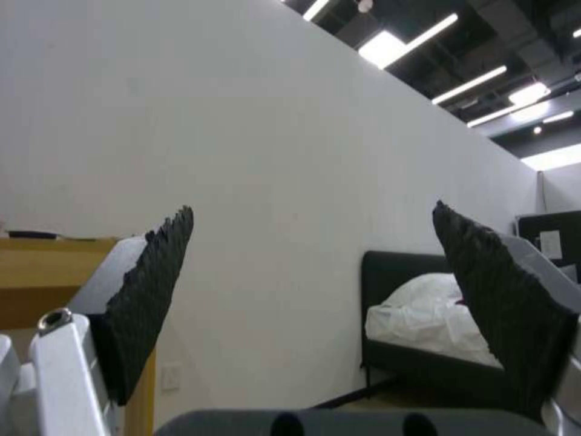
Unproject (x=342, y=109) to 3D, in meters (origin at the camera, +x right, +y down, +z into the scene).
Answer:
(0.420, -0.659, 2.368)

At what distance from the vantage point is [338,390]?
208.0 centimetres

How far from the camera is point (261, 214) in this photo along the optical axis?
6.072 feet

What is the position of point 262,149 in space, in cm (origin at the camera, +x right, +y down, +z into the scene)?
(-18.0, -33.7, 189.3)

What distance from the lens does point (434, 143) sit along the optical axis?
10.480ft

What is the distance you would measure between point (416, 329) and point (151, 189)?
1.745 metres

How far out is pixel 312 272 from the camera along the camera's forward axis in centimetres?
205.4

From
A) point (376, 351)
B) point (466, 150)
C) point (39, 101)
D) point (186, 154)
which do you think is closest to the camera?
point (39, 101)

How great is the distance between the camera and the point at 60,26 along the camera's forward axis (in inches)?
51.91

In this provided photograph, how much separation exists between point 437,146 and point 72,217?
325.4cm

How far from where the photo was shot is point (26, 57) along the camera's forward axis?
1.241 metres

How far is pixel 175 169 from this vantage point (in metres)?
1.560

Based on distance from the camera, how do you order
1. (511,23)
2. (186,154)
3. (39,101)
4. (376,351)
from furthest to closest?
(511,23)
(376,351)
(186,154)
(39,101)

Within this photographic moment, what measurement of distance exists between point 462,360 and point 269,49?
74.80 inches

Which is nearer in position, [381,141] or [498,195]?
[381,141]

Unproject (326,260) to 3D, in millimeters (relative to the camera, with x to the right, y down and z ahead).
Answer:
(260, 224, 2138)

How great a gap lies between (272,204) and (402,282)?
132.6 centimetres

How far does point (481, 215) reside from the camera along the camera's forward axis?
371.6cm

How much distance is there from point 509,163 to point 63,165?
539.7 cm

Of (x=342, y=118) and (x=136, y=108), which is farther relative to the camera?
(x=342, y=118)

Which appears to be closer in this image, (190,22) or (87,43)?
(87,43)

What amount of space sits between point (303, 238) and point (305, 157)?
0.431 m

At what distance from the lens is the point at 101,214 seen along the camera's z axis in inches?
53.11
